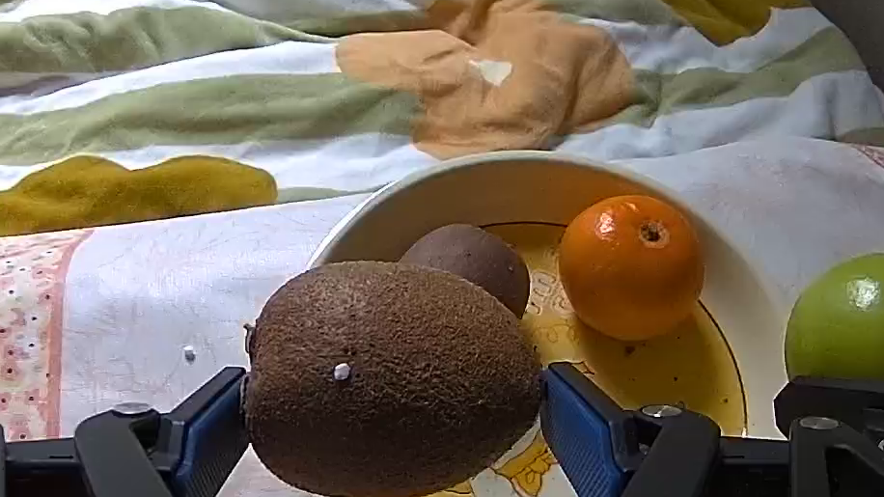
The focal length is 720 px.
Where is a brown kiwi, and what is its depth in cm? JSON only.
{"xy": [390, 381], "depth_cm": 12.0}
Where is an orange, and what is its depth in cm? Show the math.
Location: (631, 260)
Endpoints: (609, 198), (655, 336)
Size in pixels = √((655 - 609)² + (336 - 198)²) = 145 px
True size ≈ 5.5 cm
Depth = focal length × true size / size in pixels = 720 × 5.5 / 145 = 27.3 cm
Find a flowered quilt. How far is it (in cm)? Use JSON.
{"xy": [10, 41], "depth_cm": 64.2}
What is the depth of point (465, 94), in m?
0.626
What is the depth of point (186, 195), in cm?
55.0
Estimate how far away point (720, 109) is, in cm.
63.1
